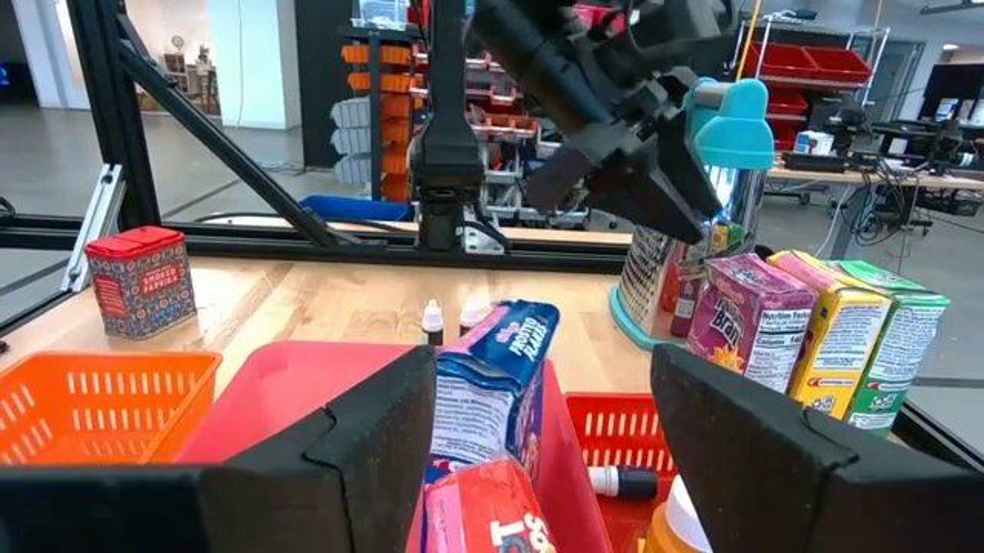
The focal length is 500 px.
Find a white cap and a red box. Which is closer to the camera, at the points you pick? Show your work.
White cap: pixel (681, 524), depth: about 17.7 cm
Red box: pixel (139, 258), depth: about 40.7 cm
Comparison: 17.7 < 40.7
Answer: white cap
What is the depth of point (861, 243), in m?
2.705
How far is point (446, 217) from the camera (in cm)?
61.4
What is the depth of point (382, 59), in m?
2.361
